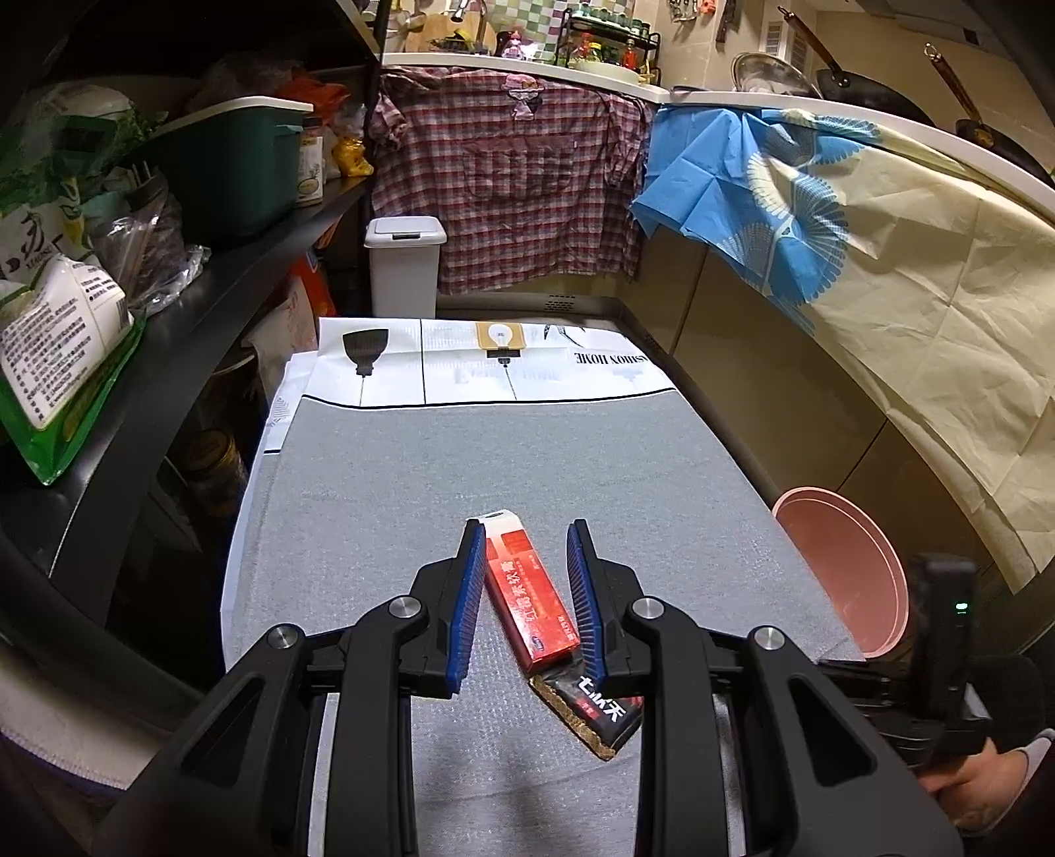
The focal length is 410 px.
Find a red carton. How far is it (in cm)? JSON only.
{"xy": [528, 587], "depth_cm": 24.4}
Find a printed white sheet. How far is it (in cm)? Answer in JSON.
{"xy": [488, 363], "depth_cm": 47.0}
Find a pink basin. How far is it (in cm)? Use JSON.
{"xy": [841, 574], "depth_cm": 43.8}
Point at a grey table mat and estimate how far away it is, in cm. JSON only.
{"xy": [462, 462], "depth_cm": 35.3}
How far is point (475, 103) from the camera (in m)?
0.809
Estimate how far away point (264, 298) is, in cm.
31.6
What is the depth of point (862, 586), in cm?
39.8
